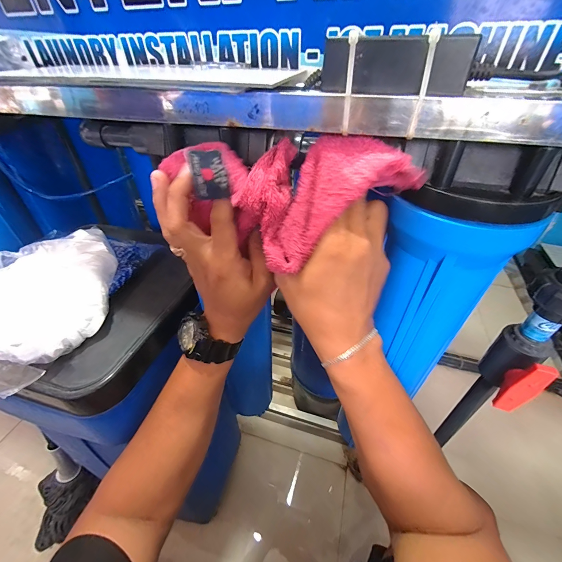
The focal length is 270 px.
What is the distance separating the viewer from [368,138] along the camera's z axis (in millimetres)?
211

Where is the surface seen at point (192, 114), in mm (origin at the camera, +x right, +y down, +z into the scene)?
(-76, -143, 234)

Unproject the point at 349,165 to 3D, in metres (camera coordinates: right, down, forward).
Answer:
(0.053, -0.090, 0.210)

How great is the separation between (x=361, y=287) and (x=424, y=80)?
0.147 metres

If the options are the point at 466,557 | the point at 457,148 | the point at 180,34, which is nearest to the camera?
the point at 457,148

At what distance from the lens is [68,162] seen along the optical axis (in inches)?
24.86

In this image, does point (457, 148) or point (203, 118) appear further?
point (203, 118)

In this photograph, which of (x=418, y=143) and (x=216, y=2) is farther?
(x=216, y=2)

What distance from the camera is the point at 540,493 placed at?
34.32 inches

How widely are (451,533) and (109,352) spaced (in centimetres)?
38.7

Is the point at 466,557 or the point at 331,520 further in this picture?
the point at 331,520

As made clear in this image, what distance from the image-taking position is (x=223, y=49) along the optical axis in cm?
30.0

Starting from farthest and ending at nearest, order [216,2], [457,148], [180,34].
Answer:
[180,34] > [216,2] > [457,148]

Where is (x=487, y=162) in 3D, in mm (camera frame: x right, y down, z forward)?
(159, -91, 209)

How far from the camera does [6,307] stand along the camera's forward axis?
0.310m

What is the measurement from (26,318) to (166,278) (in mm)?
174

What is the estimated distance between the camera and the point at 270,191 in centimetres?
20.6

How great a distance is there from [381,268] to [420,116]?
0.116m

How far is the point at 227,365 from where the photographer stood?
1.020 feet

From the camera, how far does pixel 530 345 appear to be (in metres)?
0.311

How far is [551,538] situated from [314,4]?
4.455ft

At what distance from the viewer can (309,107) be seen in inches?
8.09

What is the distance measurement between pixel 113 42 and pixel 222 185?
0.278m
